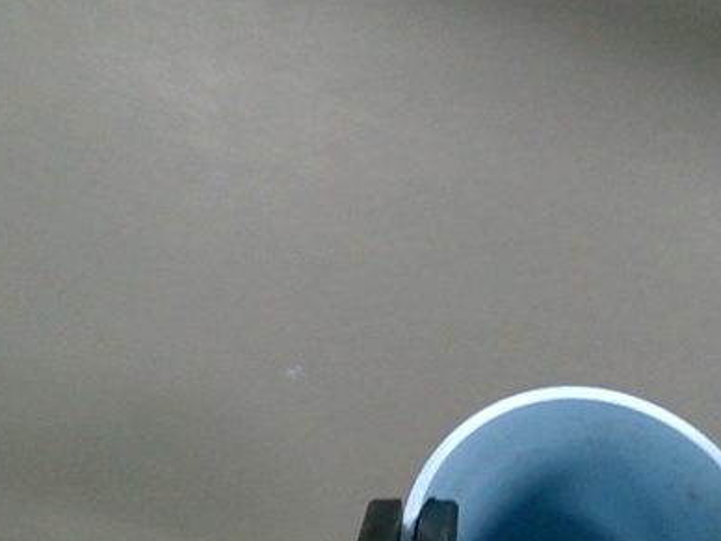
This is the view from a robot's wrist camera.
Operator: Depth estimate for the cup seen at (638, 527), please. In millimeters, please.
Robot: 174 mm
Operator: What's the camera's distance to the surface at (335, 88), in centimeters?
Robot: 49.9 cm
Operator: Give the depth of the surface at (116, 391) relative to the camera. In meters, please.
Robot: 0.518 m
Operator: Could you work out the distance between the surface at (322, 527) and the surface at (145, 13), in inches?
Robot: 14.6 in
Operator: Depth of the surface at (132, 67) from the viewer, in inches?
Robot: 20.2 in
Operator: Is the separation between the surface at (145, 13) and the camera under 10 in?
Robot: nope
